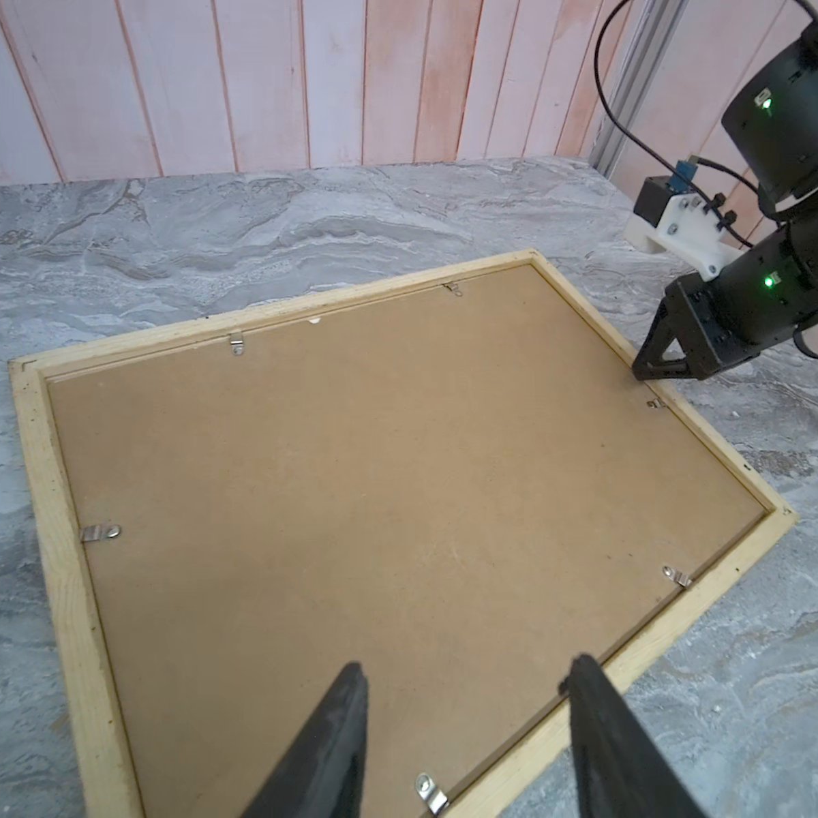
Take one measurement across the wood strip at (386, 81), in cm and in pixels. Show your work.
Physical span ~ 6.5 cm
Edges: (365, 81), (422, 83)
Span in the image = sqrt((422 - 365)**2 + (83 - 81)**2) = 57 px
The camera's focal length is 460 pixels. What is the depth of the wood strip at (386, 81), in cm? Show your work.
Distance = focal length * physical span / span in the image = 460 * 6.5 / 57 = 52.5 cm
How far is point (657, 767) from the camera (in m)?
0.065
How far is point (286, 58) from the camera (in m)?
0.443
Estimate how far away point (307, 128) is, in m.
0.493
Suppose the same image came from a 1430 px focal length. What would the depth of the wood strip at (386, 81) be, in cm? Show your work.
Distance = focal length * physical span / span in the image = 1430 * 6.5 / 57 = 163.1 cm
